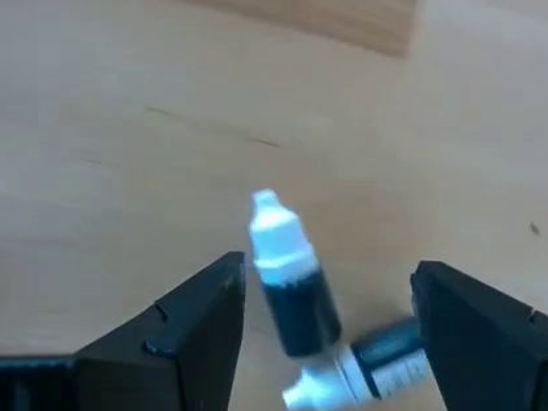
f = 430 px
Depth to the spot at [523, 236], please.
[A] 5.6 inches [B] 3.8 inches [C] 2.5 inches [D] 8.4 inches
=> [A]
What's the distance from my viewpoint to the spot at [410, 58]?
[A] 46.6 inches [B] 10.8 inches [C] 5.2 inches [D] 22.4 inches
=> [C]
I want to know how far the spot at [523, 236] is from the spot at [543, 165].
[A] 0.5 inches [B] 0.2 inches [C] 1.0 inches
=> [C]
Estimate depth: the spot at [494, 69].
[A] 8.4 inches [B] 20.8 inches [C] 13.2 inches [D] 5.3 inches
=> [D]
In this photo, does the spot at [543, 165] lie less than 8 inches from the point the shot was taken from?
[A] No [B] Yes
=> [B]
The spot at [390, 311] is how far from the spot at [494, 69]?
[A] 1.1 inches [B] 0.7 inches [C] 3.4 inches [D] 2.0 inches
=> [C]
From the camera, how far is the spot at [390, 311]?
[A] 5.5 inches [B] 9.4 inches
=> [A]
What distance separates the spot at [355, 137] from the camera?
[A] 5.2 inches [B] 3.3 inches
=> [A]
